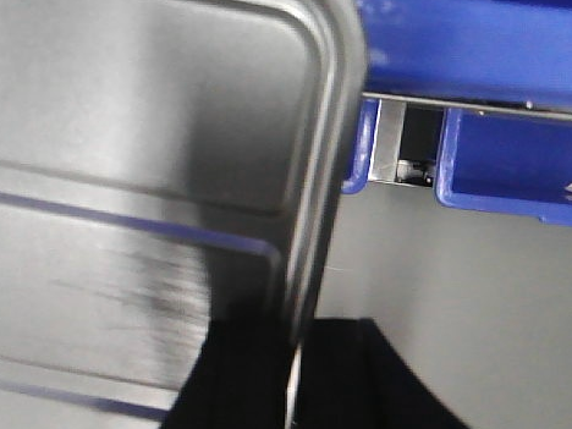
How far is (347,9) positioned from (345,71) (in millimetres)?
10

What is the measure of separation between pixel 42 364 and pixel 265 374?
0.065 m

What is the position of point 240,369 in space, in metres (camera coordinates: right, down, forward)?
(-0.007, 0.023, 0.091)

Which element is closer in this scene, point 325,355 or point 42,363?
point 325,355

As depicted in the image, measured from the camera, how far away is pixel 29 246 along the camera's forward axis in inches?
4.71

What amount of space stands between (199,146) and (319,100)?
0.078 ft

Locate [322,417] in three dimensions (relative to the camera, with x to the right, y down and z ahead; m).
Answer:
(0.005, 0.028, 0.084)

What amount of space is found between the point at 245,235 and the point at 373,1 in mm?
51

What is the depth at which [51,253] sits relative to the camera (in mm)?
119

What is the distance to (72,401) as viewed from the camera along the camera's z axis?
0.131 metres

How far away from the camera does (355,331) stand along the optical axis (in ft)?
0.333

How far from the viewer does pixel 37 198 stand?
4.58 inches

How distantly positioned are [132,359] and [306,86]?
6.8 cm

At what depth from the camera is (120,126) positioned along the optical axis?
112 mm

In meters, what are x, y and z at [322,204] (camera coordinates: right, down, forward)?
(0.006, -0.002, 0.108)

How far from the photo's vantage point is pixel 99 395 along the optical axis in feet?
0.430

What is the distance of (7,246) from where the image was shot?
12.0 centimetres

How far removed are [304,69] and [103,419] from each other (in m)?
0.086

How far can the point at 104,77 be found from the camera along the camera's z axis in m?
0.110
